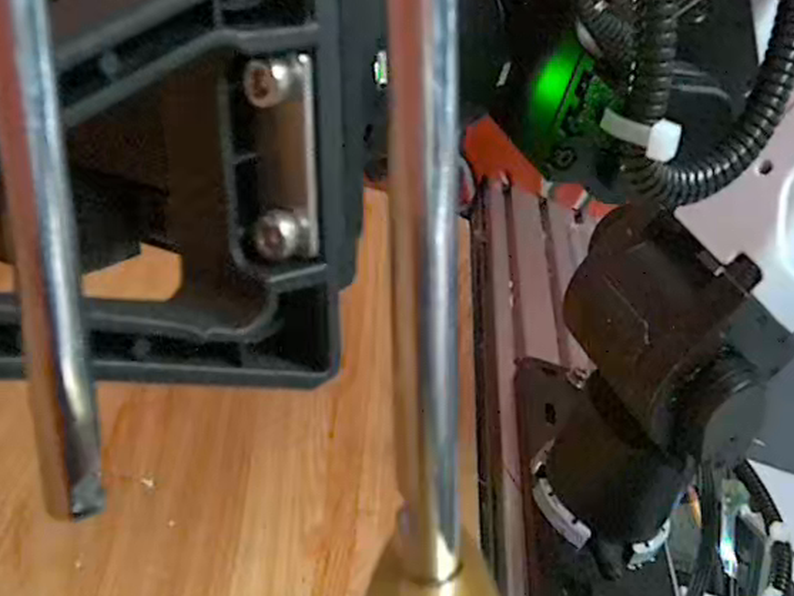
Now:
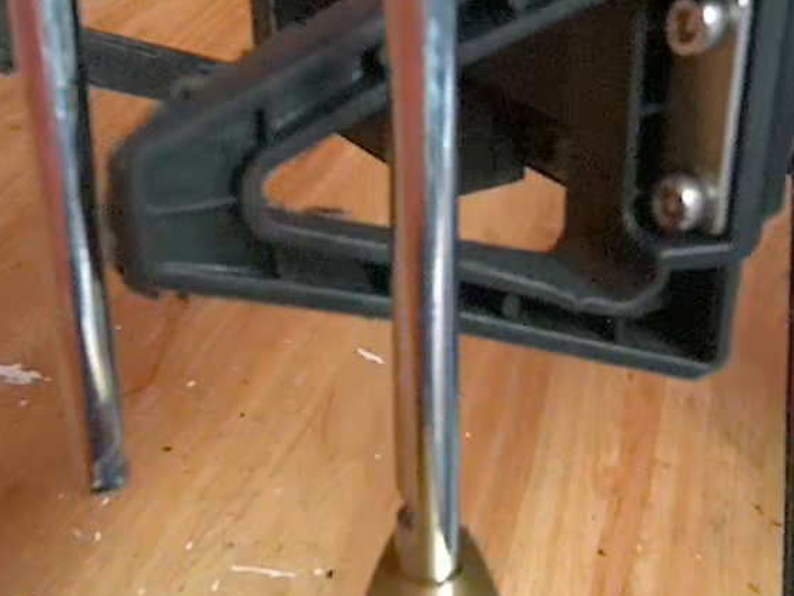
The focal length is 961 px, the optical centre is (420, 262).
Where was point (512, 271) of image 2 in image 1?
moved
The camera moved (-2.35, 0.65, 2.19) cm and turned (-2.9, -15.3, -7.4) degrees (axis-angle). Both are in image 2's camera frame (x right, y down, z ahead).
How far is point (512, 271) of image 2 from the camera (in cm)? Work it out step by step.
In image 1: it moved, so can't triangulate
Depth ≈ 11.9 cm
